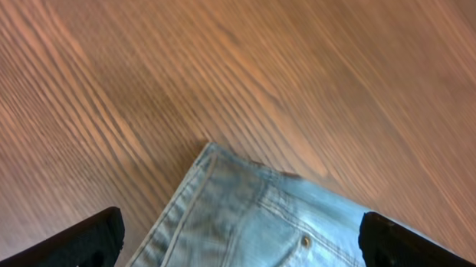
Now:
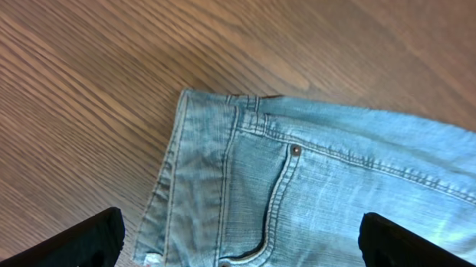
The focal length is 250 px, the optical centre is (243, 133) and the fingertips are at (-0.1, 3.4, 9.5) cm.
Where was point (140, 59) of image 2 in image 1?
[172, 99]
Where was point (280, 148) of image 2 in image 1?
[291, 233]
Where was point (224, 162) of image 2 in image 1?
[231, 234]
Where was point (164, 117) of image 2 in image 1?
[176, 164]
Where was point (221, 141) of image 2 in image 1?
[237, 212]
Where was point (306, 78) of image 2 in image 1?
[326, 166]
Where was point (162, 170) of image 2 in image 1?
[158, 222]
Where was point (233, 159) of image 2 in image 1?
[241, 233]
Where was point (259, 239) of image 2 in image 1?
out of view
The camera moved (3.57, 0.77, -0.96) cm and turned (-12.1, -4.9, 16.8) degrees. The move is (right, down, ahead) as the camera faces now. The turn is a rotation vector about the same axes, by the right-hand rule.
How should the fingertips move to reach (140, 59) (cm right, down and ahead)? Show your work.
In image 1: (172, 99)
Lens distortion: small
With the camera's turn undone = (172, 99) rotated by (12.1, 4.9, -16.8) degrees = (177, 65)
Disparity in x = 177 - 140 = 37 px
Pixels from centre = 177 - 243 = -66 px
Depth = (focal length * move right - pixels from centre * move ahead) / disparity = (250 * 3.57 - (-66) * (-0.96)) / 37 = (892.5 - 63.36) / 37 = 829.14 / 37 = 22.4 cm
Right of the camera ≈ -9.2 cm
Down from the camera ≈ -6.8 cm
From the fingertips = (right, down, depth) - fingertips = (-9.2, -6.8, 22.4) - (-0.1, 3.4, 9.5) = (-9.1, -10.2, 12.9) cm
Is that point where the fingertips would close? no
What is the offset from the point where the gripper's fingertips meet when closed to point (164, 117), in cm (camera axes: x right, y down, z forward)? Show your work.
In image 1: (176, 164)
Lens distortion: small
With the camera's turn undone = (176, 164) rotated by (12.1, 4.9, -16.8) degrees = (203, 126)
Disparity in x = 203 - 164 = 39 px
Pixels from centre = 203 - 243 = -40 px
Depth = (focal length * move right - pixels from centre * move ahead) / disparity = (250 * 3.57 - (-40) * (-0.96)) / 39 = (892.5 - 38.4) / 39 = 854.1 / 39 = 21.9 cm
Right of the camera = (x - centre x) * depth / focal length = (164 - 243) * 21.9 / 250 = -6.9 cm
Down from the camera = (y - centre y) * depth / focal length = (117 - 133) * 21.9 / 250 = -1.4 cm
From the fingertips = (right, down, depth) - fingertips = (-6.9, -1.4, 21.9) - (-0.1, 3.4, 9.5) = (-6.8, -4.8, 12.4) cm
Is that point where the fingertips would close? no
